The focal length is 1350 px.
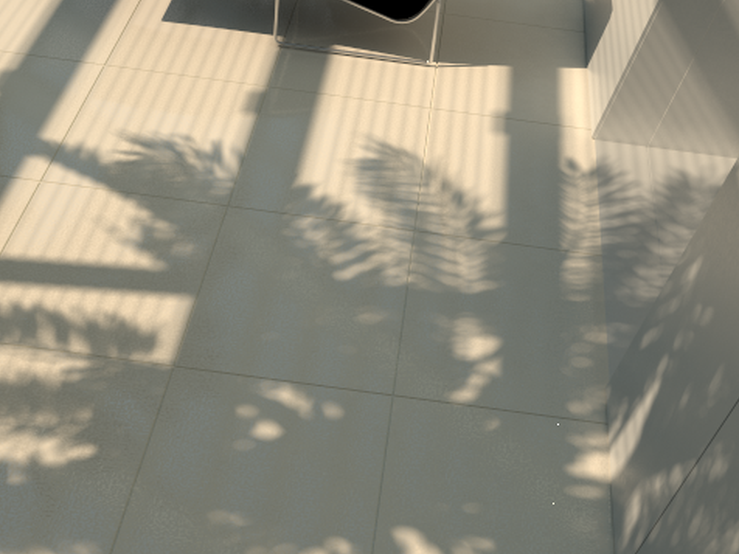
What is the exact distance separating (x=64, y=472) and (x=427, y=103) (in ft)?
10.3

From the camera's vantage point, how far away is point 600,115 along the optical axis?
6732 millimetres

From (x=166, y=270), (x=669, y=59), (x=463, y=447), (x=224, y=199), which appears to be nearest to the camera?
(x=463, y=447)

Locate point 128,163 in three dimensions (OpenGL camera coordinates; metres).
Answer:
(-1.08, 0.50, -6.17)

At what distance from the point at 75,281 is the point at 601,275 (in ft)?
7.18

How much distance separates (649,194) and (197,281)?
223 centimetres

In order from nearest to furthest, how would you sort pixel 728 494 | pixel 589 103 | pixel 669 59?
1. pixel 728 494
2. pixel 669 59
3. pixel 589 103

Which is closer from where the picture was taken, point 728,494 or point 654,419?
point 728,494

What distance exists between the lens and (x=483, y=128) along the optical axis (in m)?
6.75

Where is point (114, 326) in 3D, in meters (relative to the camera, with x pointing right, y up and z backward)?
(-0.98, -0.19, -5.19)

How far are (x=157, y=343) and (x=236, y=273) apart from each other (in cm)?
56

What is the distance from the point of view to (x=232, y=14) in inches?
296

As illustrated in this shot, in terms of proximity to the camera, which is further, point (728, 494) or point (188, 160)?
point (188, 160)

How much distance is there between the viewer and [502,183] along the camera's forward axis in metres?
6.33

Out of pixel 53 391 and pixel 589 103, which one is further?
pixel 589 103

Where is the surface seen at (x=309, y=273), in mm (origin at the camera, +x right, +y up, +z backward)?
(-245, 7, -5597)

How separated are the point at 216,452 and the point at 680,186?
2885mm

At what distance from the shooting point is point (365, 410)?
4921 millimetres

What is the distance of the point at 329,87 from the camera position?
6.95m

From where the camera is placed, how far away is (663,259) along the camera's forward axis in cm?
593

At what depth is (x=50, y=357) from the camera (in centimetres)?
500

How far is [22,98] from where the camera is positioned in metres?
6.56

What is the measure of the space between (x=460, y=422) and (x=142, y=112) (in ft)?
8.30
